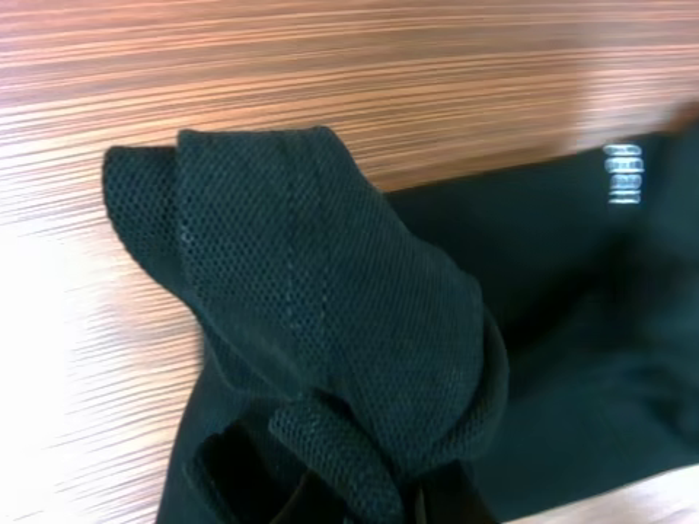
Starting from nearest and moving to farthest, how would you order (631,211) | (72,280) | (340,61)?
(72,280)
(340,61)
(631,211)

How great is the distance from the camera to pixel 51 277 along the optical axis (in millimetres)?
190

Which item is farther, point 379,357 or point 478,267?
point 478,267

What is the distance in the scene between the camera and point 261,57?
0.670 feet

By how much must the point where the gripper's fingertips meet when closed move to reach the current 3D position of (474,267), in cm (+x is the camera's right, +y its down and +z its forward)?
(5.3, -3.2, 12.9)

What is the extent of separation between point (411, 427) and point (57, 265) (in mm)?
168

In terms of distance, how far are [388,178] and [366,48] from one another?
0.059m

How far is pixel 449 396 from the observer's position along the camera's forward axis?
0.262ft

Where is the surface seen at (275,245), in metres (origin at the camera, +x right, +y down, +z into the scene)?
(-0.012, -0.003, 0.079)

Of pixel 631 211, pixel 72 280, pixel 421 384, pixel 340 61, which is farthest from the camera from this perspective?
pixel 631 211

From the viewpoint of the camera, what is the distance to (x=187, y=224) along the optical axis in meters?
0.076

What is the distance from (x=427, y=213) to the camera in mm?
217

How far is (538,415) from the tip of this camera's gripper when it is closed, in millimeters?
165

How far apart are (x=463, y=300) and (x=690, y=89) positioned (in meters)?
0.266

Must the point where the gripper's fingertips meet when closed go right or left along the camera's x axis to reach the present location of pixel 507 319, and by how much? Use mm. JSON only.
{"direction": "right", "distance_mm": 70}

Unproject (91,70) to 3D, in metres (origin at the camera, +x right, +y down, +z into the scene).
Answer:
(-0.099, -0.074, 0.191)

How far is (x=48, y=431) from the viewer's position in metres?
0.191

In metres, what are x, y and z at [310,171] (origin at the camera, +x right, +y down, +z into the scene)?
(-0.006, -0.016, 0.083)

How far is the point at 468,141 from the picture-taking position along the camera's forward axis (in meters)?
0.226

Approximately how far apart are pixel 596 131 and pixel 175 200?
0.781 ft

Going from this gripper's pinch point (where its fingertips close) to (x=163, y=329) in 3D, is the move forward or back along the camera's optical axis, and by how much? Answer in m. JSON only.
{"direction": "forward", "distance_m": 0.104}

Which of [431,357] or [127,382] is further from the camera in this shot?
[127,382]

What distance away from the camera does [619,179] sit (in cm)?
24.3

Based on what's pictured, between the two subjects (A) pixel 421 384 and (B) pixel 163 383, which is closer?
(A) pixel 421 384

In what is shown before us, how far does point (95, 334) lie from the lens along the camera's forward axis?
0.194m

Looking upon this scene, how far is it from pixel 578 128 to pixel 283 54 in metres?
0.154

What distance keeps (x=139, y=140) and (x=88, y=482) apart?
137 mm
